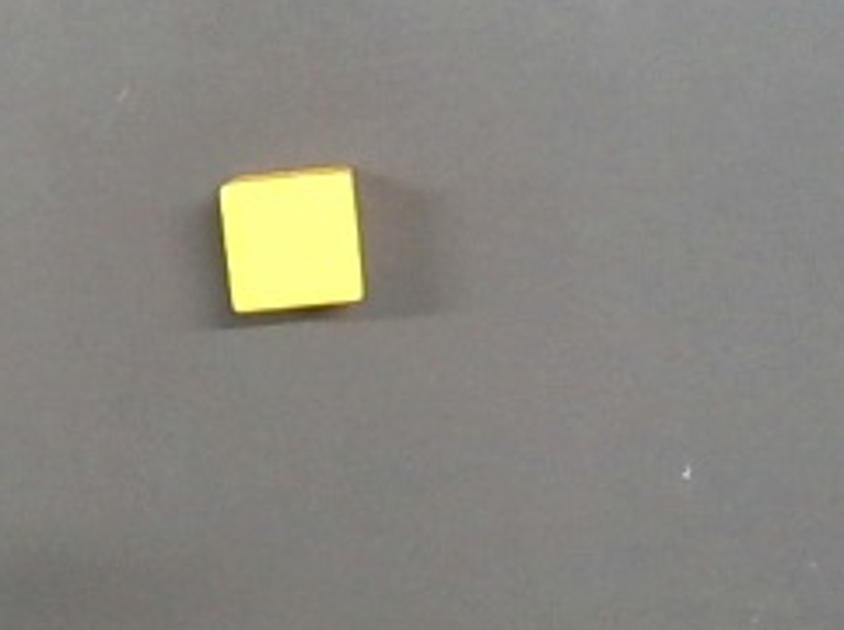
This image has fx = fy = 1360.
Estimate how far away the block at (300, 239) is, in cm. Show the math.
True span ≈ 5.1 cm
Edges: (224, 246), (357, 234)
Apparent span = √((357 - 224)² + (246 - 234)²) = 134 px
Distance = focal length · true span / apparent span = 1360 · 5.1 / 134 = 51.8 cm
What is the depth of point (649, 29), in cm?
54.4
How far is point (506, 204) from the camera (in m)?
0.56
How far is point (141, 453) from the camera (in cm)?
58.6
